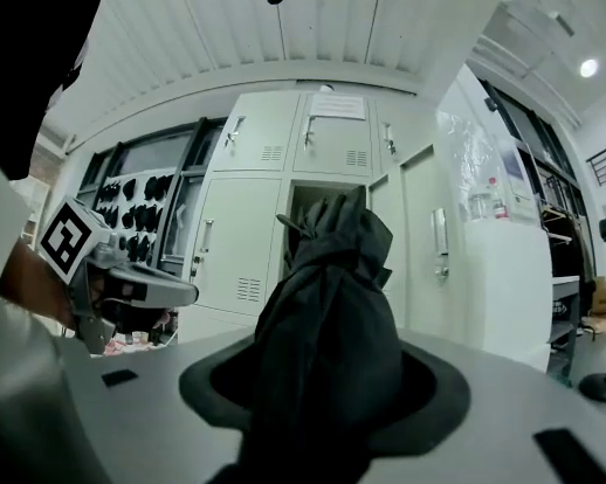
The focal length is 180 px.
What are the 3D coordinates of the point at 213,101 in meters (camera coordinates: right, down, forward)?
(-0.968, -1.443, 1.467)

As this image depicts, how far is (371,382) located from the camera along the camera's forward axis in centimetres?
7.3

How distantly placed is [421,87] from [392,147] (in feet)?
4.703

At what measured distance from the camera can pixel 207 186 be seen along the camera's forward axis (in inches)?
22.64

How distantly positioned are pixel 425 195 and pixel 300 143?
1.480ft

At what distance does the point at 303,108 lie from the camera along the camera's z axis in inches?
24.22

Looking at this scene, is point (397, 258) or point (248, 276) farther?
point (248, 276)

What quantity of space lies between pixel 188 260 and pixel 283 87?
5.425 feet

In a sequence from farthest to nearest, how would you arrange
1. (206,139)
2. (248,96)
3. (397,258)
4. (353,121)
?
(206,139) → (248,96) → (353,121) → (397,258)

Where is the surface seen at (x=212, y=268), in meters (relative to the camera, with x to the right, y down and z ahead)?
(-0.276, 0.079, 0.513)

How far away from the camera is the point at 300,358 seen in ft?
0.276

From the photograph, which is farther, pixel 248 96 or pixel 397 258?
pixel 248 96

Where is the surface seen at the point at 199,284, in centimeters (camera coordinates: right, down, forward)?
(-32.0, 13.0, 50.5)

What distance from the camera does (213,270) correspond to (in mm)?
510

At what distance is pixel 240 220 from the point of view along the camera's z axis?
0.535 metres

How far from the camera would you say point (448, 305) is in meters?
0.233

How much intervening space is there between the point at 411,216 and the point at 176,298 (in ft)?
1.433

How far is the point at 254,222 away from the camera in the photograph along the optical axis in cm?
52.7

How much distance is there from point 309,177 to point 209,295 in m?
0.472

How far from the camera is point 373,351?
0.083 m

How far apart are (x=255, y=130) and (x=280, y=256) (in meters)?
0.497

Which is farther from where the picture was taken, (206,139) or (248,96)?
(206,139)

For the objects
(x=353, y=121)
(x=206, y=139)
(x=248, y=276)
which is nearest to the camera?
(x=248, y=276)
